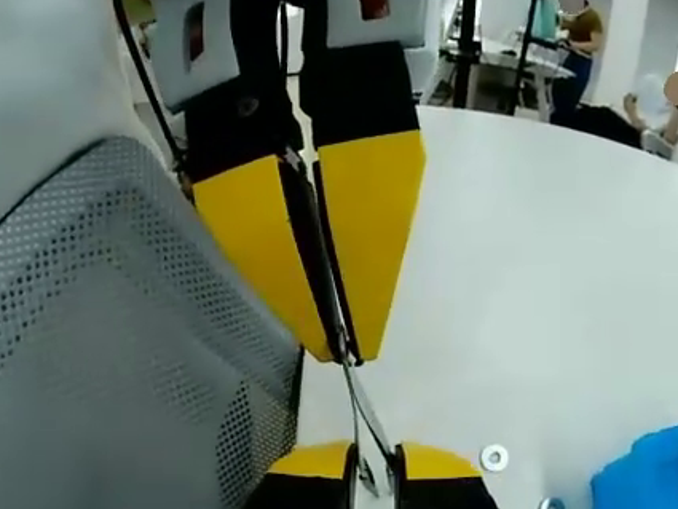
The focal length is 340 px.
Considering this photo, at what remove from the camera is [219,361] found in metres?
0.157

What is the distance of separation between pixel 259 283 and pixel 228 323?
0.111 metres

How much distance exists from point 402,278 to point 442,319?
44mm

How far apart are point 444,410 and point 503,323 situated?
7.9 centimetres

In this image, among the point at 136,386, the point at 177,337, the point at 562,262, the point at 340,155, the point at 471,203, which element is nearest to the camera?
the point at 340,155

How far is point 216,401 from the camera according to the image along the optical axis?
149 mm

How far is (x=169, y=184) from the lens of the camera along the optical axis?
14.5cm

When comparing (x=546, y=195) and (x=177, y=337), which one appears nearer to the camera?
(x=177, y=337)

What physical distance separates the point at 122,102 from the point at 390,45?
5.57 inches

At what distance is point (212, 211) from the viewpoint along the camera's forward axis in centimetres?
6.6

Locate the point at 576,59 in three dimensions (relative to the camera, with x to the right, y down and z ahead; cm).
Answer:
(150.3, -134.1, 153.5)

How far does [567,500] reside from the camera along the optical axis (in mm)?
112

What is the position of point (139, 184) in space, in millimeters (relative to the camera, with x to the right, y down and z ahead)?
(-89, -32, 129)

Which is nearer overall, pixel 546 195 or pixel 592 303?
pixel 592 303

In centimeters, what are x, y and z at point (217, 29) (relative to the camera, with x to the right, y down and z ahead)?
(-3.0, -5.4, 6.4)

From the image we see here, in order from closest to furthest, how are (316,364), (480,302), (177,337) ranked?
(177,337), (316,364), (480,302)

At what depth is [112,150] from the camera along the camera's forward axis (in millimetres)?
117

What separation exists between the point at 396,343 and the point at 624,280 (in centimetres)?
22.9

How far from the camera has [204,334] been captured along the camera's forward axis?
0.502 feet

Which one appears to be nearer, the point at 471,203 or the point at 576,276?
the point at 576,276

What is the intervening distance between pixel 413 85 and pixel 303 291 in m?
0.050

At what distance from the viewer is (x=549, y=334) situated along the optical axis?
0.636 ft

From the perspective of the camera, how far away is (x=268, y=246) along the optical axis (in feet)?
0.218
